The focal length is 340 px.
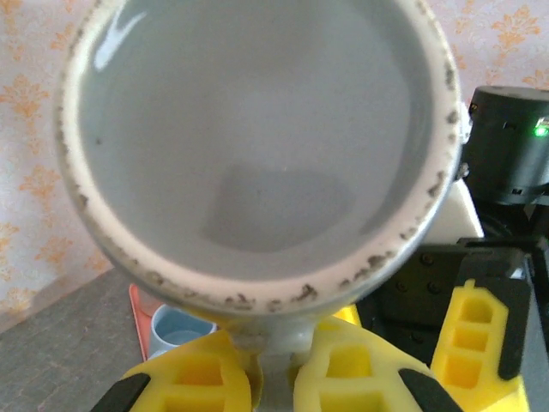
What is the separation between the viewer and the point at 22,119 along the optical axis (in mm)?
448

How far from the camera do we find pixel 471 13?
51.4cm

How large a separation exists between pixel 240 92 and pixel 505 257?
0.130m

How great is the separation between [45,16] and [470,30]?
1.991 ft

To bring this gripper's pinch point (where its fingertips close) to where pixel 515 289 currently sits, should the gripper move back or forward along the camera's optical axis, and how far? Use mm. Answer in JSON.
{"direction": "forward", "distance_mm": 26}

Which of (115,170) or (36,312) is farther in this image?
(36,312)

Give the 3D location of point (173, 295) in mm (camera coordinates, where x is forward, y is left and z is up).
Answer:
(49, 14, -13)

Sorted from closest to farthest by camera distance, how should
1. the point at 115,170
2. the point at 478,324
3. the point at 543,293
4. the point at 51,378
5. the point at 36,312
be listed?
1. the point at 115,170
2. the point at 478,324
3. the point at 543,293
4. the point at 51,378
5. the point at 36,312

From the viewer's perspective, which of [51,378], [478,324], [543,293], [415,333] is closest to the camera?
[478,324]

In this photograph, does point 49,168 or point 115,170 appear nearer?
point 115,170

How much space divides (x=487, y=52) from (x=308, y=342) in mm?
622

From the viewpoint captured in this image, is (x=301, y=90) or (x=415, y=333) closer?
(x=301, y=90)

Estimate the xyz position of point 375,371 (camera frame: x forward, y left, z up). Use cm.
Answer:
(6.3, -2.0, -3.1)

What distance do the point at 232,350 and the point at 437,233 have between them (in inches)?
5.29

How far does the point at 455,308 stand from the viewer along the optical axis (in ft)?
0.408

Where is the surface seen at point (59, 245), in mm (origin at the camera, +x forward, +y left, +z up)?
(562, 354, -66)

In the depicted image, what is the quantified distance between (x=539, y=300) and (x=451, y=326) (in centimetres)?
5.4

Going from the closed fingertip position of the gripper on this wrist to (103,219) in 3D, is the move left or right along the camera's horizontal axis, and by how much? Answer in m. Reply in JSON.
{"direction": "left", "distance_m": 0.026}

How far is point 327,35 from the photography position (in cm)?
6.0

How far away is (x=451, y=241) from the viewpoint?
0.167 m

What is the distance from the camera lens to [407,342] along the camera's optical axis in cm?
17.9

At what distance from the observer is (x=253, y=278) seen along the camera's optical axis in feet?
0.170

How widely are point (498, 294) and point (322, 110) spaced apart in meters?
0.108

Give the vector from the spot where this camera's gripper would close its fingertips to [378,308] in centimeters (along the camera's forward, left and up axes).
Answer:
(9.3, -5.9, -2.2)

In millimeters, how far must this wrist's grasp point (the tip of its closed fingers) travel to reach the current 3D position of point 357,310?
94

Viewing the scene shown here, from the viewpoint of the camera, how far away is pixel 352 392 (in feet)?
0.190

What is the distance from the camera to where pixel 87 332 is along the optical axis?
541 mm
